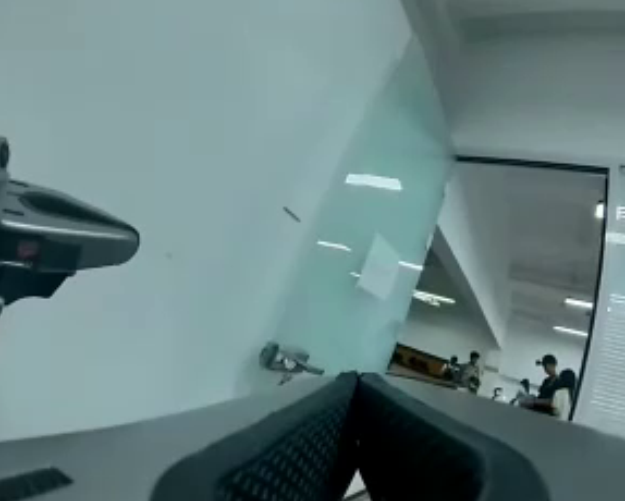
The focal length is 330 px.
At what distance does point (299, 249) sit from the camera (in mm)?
1082

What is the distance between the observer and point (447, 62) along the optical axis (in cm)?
209.1

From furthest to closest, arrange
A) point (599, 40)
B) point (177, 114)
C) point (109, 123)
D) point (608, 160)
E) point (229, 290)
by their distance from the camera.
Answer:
1. point (599, 40)
2. point (608, 160)
3. point (229, 290)
4. point (177, 114)
5. point (109, 123)

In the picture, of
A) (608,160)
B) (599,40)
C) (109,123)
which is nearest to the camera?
(109,123)

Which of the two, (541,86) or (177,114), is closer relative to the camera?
(177,114)

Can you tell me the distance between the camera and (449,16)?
1882 millimetres

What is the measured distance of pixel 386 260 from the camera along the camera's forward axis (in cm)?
136.4

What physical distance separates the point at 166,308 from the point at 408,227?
1.090 meters

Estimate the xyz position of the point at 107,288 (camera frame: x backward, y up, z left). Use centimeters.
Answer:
(-67.0, -8.7, 44.0)

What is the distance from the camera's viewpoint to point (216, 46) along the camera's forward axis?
28.28 inches

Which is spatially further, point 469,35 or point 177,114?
point 469,35

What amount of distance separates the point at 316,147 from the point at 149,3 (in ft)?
2.085

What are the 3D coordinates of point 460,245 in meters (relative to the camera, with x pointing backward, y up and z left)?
(-2.777, 0.034, -1.333)

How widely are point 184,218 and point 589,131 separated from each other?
2.020 m

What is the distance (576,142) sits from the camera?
1.402 metres

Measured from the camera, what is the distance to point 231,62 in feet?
2.494

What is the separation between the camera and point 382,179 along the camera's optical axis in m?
1.262

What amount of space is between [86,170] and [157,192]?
0.162m

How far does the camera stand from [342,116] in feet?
3.655

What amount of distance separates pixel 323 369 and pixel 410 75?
123.3cm

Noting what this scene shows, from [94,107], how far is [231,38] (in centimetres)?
38.3

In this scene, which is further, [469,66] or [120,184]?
[469,66]

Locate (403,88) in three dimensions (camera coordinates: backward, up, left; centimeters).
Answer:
(-134.0, 73.8, -40.3)
